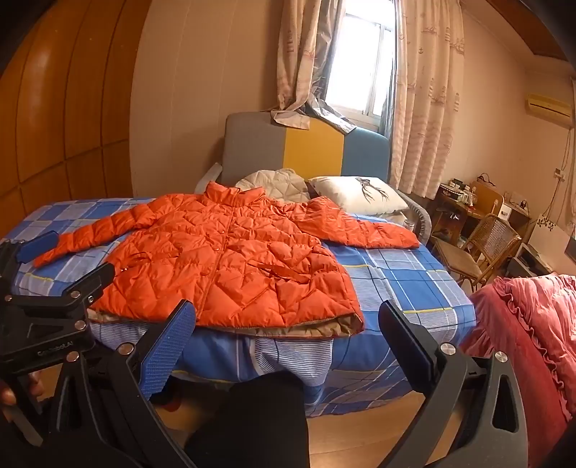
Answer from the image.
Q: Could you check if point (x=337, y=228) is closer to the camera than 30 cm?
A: no
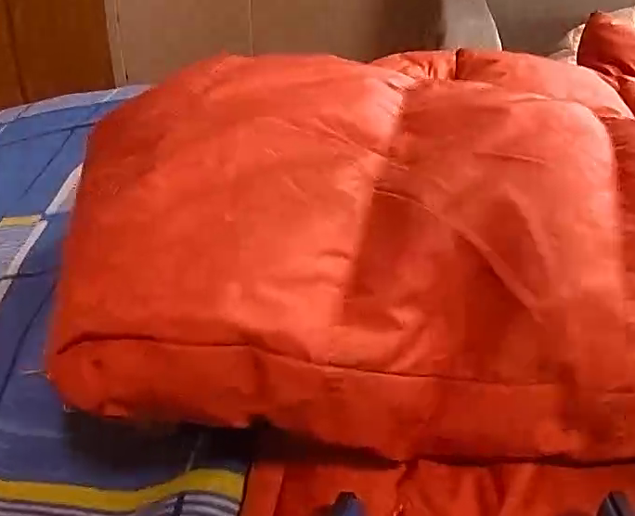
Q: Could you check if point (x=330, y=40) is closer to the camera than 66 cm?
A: no
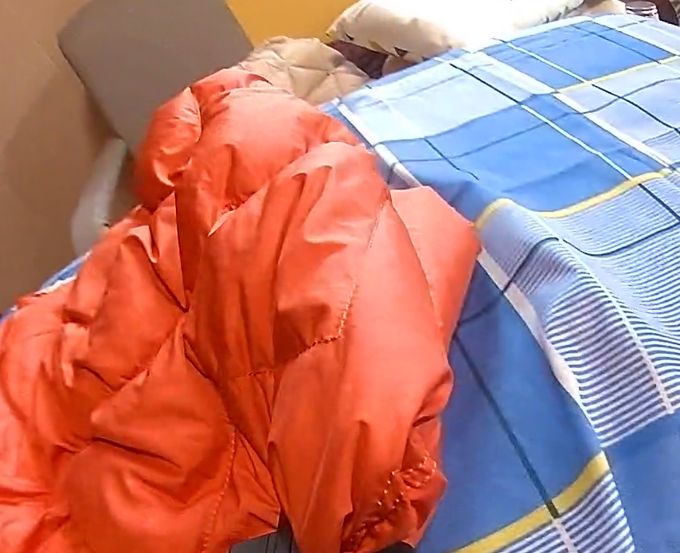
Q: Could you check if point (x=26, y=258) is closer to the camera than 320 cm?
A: yes
